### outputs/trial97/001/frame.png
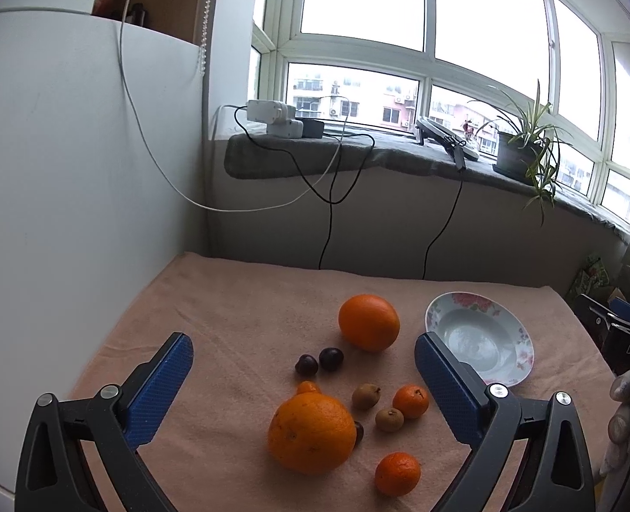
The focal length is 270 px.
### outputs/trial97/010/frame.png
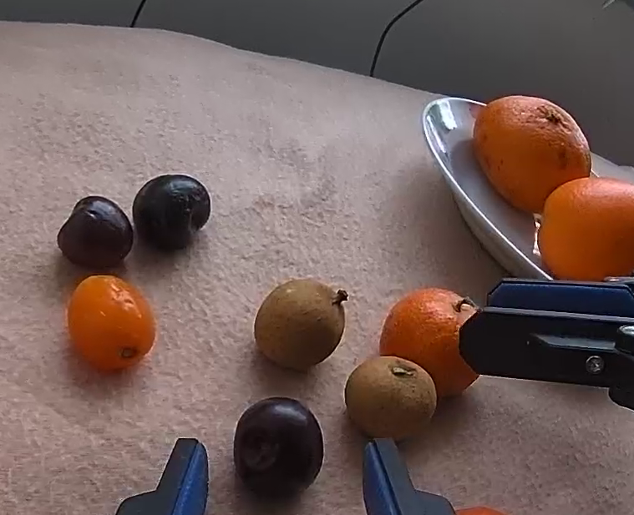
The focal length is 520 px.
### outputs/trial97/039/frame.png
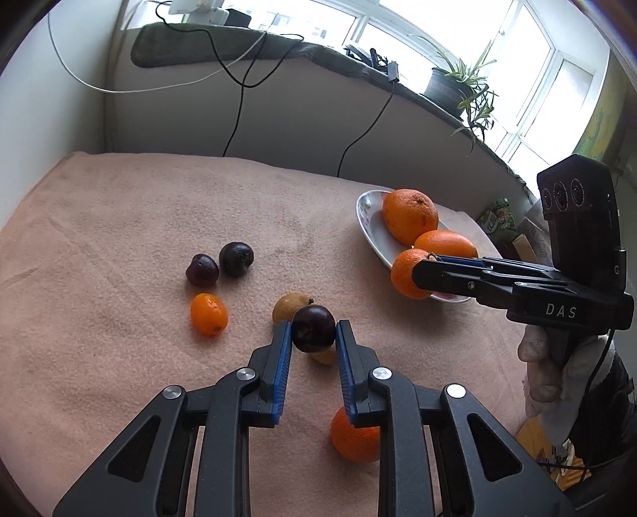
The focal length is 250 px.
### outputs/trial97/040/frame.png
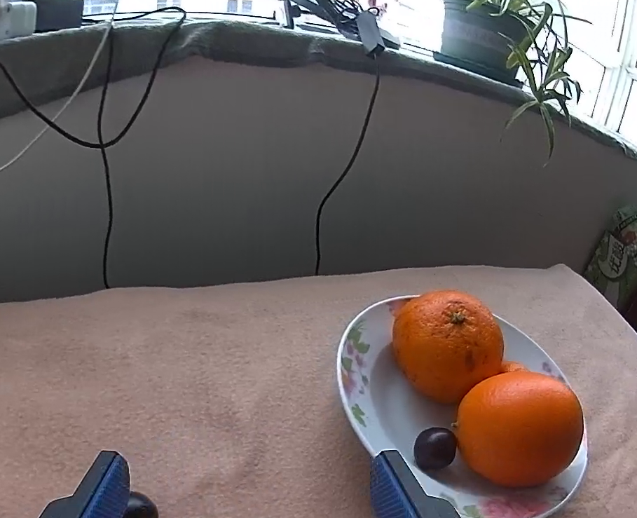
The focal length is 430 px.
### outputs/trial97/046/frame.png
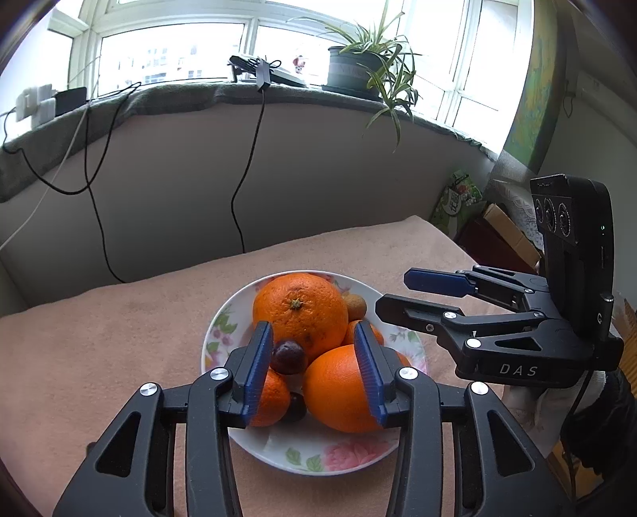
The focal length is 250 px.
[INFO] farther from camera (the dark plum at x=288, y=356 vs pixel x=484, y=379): the dark plum at x=288, y=356
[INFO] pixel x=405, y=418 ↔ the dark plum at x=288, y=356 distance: 93mm
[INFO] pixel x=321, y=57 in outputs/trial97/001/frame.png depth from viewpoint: 970mm
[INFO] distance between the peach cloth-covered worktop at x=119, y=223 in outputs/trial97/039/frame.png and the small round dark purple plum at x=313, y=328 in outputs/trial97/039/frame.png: 195mm
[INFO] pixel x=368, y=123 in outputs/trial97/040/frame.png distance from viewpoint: 462mm
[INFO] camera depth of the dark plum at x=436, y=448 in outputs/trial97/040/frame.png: 210mm
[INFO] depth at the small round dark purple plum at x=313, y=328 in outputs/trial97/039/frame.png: 113mm
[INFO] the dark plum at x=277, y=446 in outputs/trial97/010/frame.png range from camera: 116mm
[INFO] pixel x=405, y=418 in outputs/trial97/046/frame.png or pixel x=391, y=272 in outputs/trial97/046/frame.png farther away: pixel x=391, y=272 in outputs/trial97/046/frame.png
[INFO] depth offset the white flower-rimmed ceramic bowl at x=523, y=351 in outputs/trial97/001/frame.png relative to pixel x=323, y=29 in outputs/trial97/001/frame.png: -640mm
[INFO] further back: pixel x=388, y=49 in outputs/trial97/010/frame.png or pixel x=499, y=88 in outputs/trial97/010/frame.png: pixel x=499, y=88 in outputs/trial97/010/frame.png
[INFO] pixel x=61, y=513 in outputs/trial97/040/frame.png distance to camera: 66mm
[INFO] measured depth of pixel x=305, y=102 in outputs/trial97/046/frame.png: 332mm
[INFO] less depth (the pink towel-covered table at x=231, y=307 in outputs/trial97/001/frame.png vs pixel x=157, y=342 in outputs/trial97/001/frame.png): pixel x=157, y=342 in outputs/trial97/001/frame.png
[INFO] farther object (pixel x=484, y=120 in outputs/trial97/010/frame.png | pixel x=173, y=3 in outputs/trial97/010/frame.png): pixel x=173, y=3 in outputs/trial97/010/frame.png
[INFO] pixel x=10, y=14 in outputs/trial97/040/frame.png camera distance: 283mm
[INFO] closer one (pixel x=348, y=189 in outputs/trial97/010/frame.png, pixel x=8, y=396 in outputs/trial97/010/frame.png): pixel x=8, y=396 in outputs/trial97/010/frame.png
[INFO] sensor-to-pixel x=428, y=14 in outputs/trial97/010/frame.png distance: 482mm
